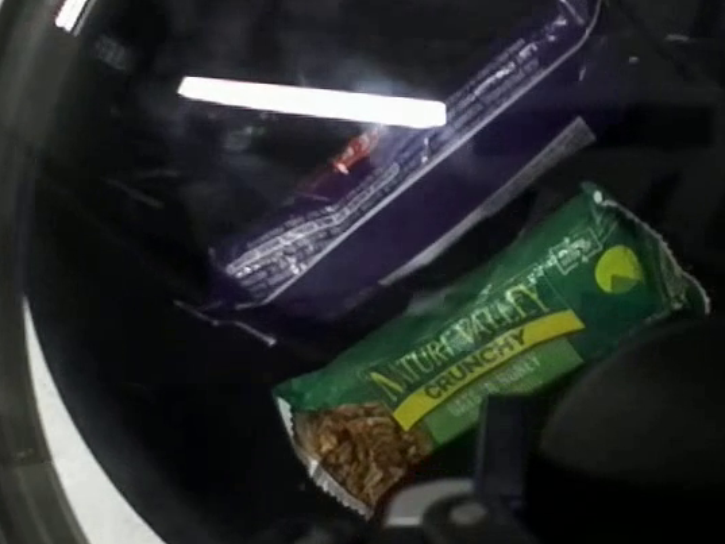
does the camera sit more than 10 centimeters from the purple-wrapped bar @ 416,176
Yep

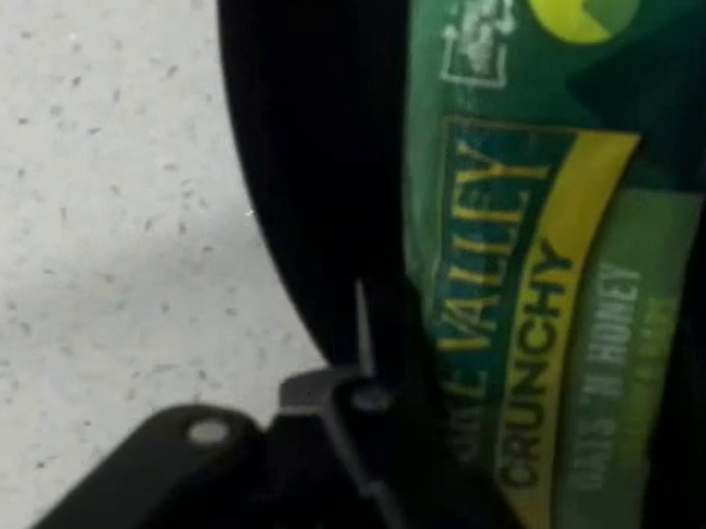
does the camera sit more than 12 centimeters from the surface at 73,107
Yep

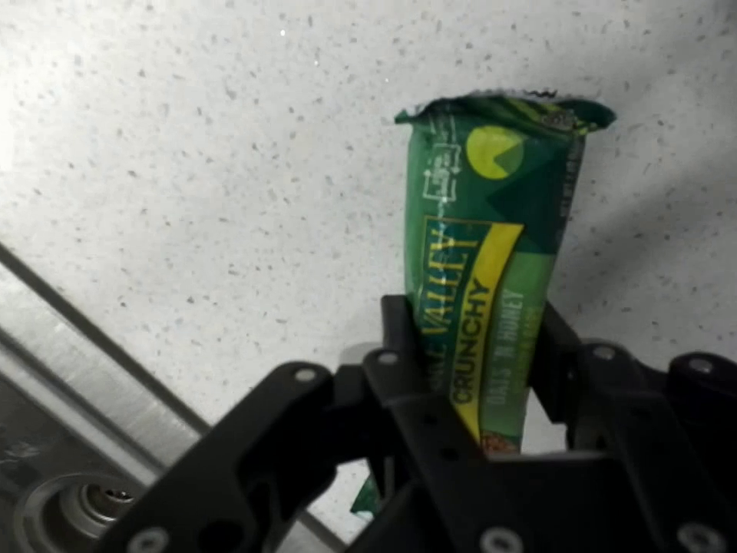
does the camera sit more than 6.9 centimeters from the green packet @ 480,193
Yep

